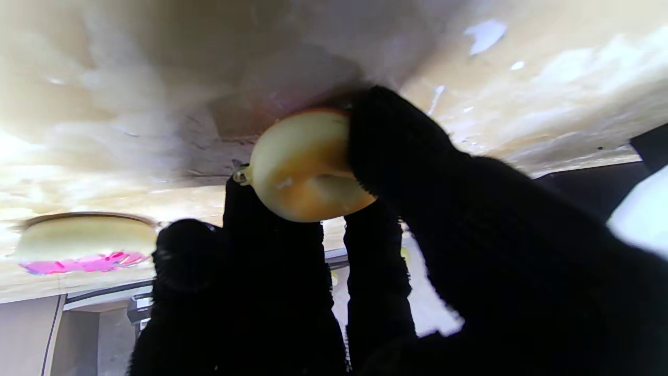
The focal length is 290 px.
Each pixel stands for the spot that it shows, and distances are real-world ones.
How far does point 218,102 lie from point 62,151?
5.0cm

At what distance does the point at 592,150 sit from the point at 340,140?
209mm

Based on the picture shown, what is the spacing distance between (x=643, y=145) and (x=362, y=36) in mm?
222

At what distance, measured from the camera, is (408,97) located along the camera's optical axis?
87 mm

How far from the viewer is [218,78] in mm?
66

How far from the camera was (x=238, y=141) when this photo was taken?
0.094 metres

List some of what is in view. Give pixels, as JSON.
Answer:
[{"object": "plain yellow-orange donut", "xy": [305, 164]}]

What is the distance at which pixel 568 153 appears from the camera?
0.185 metres

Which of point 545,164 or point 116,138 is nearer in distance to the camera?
point 116,138

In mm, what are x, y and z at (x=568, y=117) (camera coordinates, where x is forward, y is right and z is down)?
(126, 110, -31)

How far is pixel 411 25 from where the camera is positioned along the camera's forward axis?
62 millimetres

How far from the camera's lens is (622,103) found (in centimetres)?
12.2

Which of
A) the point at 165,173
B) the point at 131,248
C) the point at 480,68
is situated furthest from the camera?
the point at 131,248

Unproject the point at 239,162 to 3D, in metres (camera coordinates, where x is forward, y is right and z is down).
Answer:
(0.106, -0.030, -0.009)

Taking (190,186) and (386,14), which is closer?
(386,14)

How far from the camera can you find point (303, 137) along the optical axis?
0.074m

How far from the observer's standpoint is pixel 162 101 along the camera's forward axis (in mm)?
70

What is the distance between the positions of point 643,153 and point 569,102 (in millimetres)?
122
